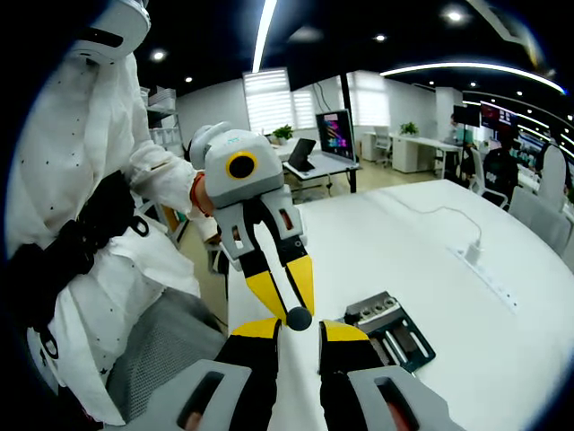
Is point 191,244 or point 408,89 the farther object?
point 408,89

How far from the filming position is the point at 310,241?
0.516 meters

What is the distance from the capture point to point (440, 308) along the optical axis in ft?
0.865

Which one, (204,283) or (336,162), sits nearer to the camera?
(336,162)

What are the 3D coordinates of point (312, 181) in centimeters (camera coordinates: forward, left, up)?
(296.8, -27.6, 73.2)

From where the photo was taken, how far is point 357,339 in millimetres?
74

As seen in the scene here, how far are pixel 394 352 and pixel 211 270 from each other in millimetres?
1071

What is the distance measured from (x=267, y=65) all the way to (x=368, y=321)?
16.109ft

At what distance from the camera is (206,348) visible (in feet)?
0.820

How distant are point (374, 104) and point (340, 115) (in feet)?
14.851

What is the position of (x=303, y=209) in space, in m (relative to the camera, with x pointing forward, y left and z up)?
(0.692, -0.030, 0.066)

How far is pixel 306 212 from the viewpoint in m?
0.673

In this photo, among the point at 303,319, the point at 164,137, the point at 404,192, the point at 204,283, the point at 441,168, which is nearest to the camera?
the point at 303,319

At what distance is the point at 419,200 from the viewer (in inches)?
25.50

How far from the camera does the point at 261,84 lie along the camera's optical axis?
11.167ft

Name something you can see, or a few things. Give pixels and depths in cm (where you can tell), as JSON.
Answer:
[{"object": "desk", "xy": [318, 166], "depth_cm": 81.0}, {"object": "open laptop", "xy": [302, 155], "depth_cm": 79.9}, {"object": "monitor", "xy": [337, 135], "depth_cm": 77.8}, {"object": "long ceiling light", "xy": [265, 26]}]

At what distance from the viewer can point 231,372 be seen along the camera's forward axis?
0.051m

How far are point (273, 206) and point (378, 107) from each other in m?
5.279
